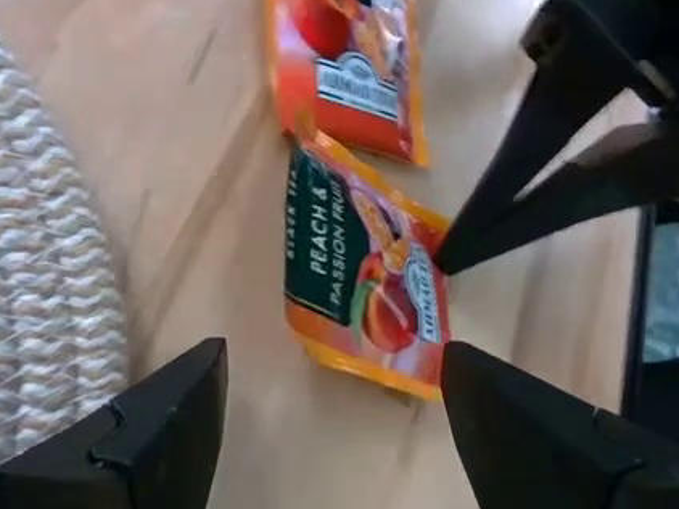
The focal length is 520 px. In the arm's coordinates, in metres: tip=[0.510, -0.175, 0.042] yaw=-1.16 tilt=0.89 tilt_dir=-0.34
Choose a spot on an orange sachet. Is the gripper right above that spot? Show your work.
Orange sachet: pixel (362, 256)
Where the gripper would land: (270, 376)
Offset right in the picture ~ 0.019 m
Offset up in the picture ~ 0.031 m
Picture right, in the arm's axes = (cos(yaw), sin(yaw)) = (cos(-1.16), sin(-1.16)) = (0.399, -0.917)
Picture up, in the arm's axes = (-sin(yaw), cos(yaw)) = (0.917, 0.399)
Move = offset right * picture right + offset up * picture up = 0.019 * (0.399, -0.917) + 0.031 * (0.917, 0.399) = (0.036, -0.005) m
Target = tip + move = (0.510, -0.175) + (0.036, -0.005) = (0.546, -0.180) m
Distance to move = sqrt(0.036**2 + (-0.005)**2) = 0.036 m
Lined up (within 0.02 m)? 0.036 >= 0.02, so no
